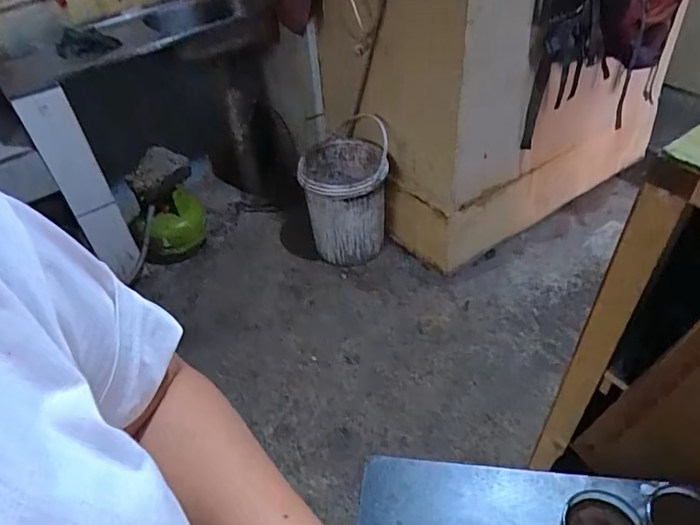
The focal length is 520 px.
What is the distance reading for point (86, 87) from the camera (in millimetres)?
1471

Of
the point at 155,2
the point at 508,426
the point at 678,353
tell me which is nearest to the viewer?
the point at 678,353

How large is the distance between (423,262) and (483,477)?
4.231 feet

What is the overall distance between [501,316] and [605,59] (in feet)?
2.845

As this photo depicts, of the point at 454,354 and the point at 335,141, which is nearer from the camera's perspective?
the point at 454,354

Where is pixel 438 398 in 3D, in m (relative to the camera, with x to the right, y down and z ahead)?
(0.248, 0.380, 1.461)

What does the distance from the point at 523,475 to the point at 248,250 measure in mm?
1431

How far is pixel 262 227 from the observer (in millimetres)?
1901

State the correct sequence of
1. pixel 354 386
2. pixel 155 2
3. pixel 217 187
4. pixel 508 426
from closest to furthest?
pixel 508 426, pixel 354 386, pixel 155 2, pixel 217 187

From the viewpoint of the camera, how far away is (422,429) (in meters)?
1.386

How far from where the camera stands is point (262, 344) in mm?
1599

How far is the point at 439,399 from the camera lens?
145.7 cm

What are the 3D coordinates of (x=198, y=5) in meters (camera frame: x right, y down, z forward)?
(-0.470, -0.799, 1.626)

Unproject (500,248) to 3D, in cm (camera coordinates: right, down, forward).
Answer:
(54.7, -5.2, 190.2)

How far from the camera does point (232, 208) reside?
6.440 ft

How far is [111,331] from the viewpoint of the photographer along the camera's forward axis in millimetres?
285

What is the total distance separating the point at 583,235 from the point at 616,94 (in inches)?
19.90

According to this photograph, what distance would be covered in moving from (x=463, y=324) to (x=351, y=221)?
47.9cm

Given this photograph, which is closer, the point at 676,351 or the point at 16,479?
the point at 16,479

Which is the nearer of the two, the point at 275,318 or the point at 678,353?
the point at 678,353

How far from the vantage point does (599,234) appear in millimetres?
1925

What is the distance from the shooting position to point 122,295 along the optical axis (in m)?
0.307

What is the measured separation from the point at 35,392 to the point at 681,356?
1.948 ft
